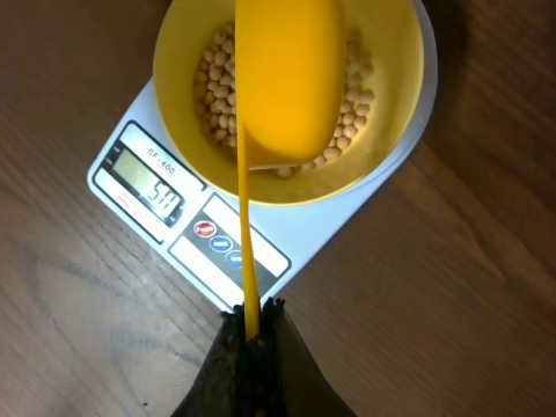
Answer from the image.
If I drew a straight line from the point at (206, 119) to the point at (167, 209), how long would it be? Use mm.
about 75 mm

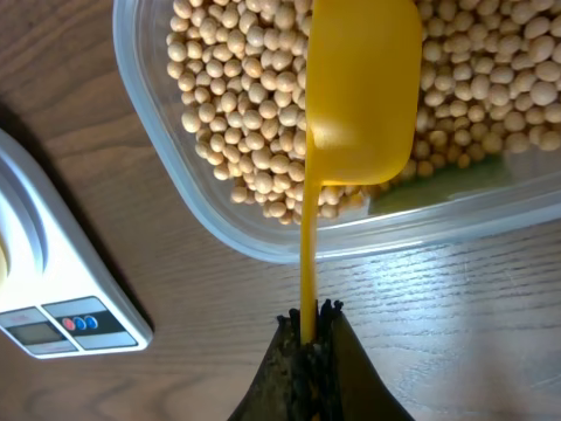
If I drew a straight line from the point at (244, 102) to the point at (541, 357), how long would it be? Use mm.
about 214 mm

